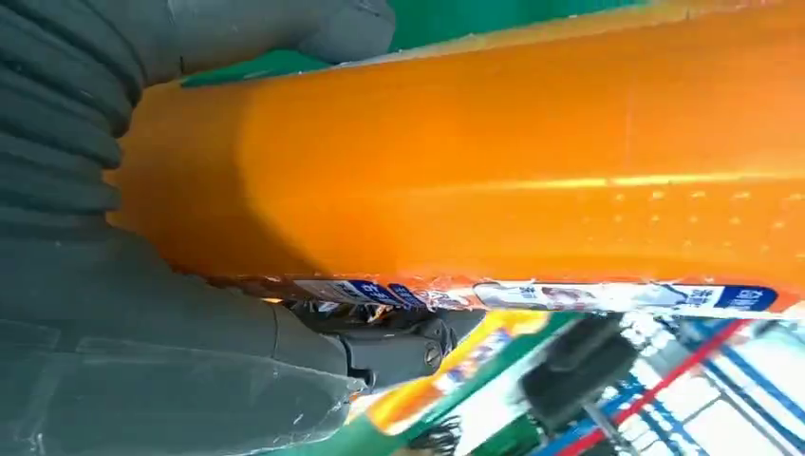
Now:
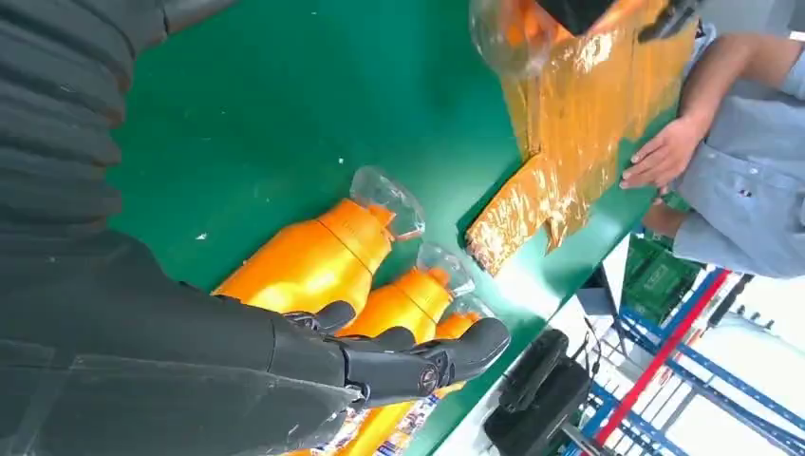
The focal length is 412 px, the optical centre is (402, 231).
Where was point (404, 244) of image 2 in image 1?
hidden
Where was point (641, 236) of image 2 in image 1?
hidden
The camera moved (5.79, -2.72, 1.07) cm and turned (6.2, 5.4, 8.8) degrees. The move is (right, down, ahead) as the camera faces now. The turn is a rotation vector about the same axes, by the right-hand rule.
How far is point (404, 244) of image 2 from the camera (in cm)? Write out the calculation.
Same point in image 1: hidden, so can't triangulate
Depth by eye ≈ 37.9 cm
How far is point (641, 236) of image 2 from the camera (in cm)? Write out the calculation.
Same point in image 1: hidden, so can't triangulate
Depth by eye ≈ 248.0 cm
